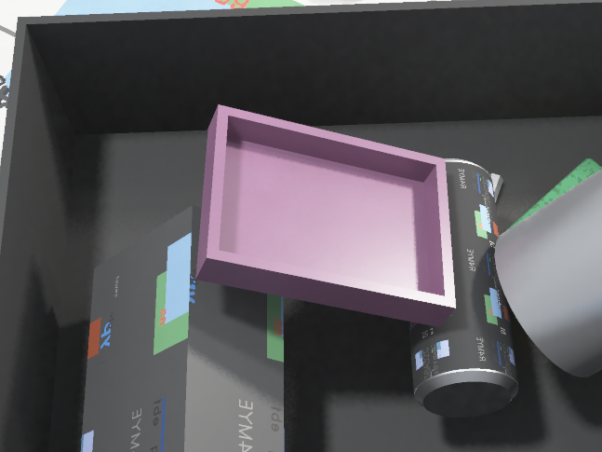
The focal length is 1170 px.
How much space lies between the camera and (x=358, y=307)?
0.565 metres

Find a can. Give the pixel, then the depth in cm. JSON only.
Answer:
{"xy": [479, 321], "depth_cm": 58.6}

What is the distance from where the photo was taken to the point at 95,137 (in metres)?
0.739

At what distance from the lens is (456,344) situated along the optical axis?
0.579m

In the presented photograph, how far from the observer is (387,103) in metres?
0.711

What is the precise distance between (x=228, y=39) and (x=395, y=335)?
192 millimetres

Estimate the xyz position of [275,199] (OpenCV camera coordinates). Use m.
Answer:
(-0.013, -0.013, 0.587)

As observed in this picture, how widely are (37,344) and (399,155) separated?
0.220 m

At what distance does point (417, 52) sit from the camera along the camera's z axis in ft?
2.174

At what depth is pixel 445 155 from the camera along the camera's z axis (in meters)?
0.720

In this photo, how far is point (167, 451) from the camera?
544 mm

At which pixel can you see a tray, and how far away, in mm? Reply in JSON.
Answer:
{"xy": [325, 219], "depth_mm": 590}

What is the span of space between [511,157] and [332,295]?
21.0 cm

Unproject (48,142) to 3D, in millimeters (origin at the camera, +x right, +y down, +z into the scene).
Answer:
(-145, -48, 675)

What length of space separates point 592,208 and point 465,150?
0.569ft

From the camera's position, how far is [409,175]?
0.623 meters
